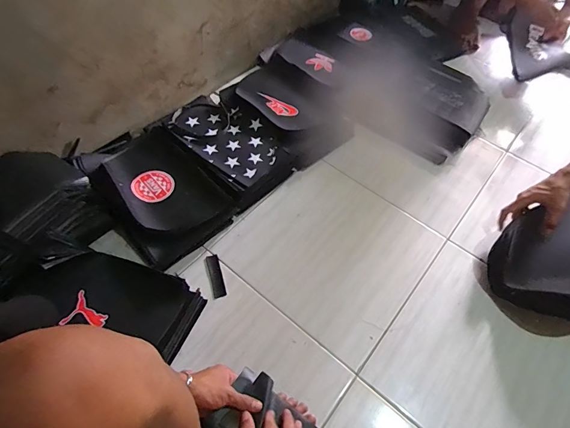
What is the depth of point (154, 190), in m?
0.796
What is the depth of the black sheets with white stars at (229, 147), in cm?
95.8
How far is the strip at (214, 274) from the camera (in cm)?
77.7
